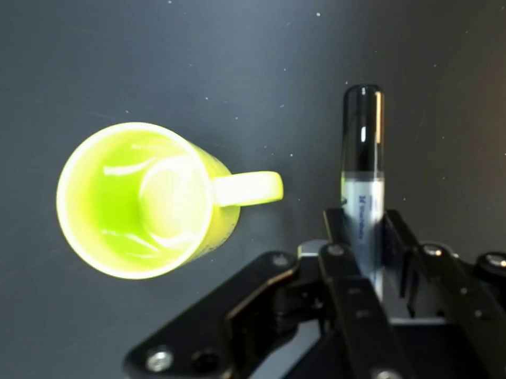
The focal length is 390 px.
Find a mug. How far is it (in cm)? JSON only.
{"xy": [135, 206], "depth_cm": 29.1}
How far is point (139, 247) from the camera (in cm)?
27.2
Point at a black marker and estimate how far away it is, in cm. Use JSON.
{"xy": [362, 136], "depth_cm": 16.1}
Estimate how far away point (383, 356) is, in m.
0.074
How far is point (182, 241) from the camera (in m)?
0.296
